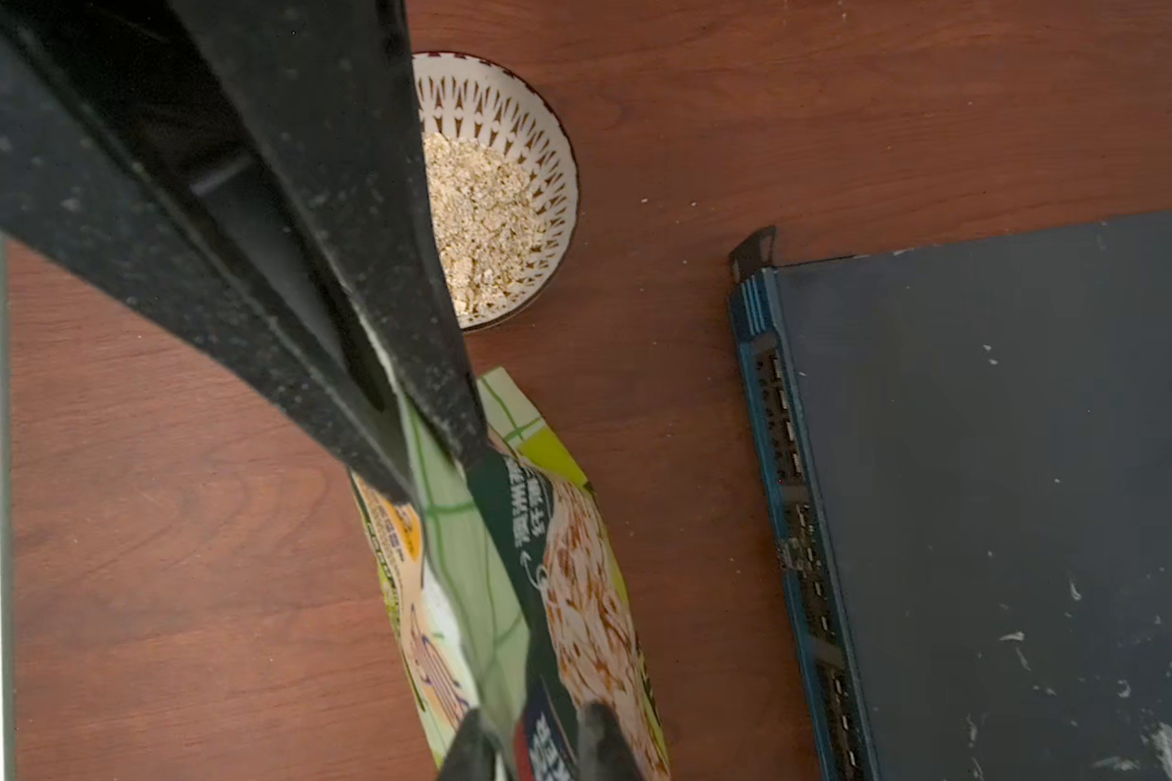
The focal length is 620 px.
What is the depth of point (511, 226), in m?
0.28
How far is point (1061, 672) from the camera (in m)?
0.27
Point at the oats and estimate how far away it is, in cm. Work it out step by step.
Location: (478, 221)
Edges: (468, 142), (508, 307)
Span in pixels = √((508 − 468)² + (307 − 142)²) = 170 px
Actual span ≈ 7.8 cm
Depth = focal length × actual span / span in pixels = 620 × 7.8 / 170 = 28.4 cm
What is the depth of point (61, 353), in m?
0.29
